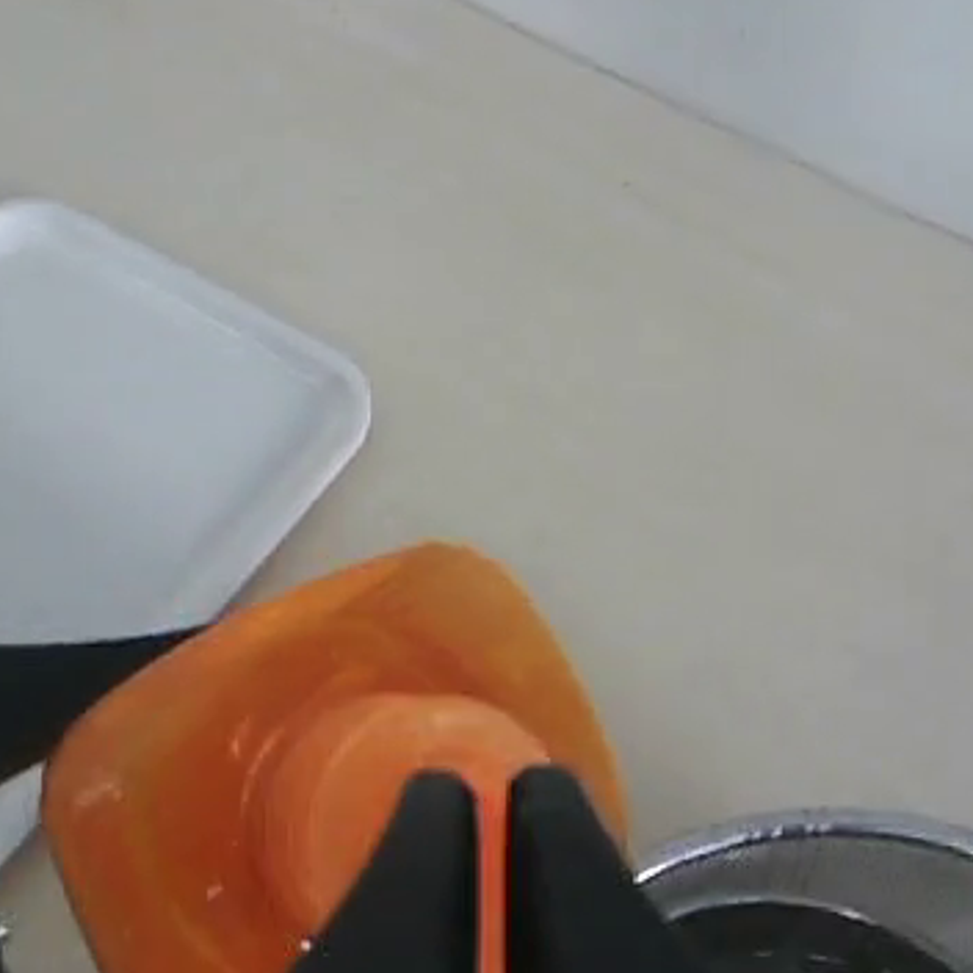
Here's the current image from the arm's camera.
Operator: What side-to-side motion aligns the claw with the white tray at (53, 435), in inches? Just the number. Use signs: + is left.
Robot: 6.4
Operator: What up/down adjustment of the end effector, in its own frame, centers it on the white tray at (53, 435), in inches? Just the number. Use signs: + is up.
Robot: -3.3
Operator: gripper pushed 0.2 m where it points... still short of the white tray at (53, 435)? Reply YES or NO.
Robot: YES
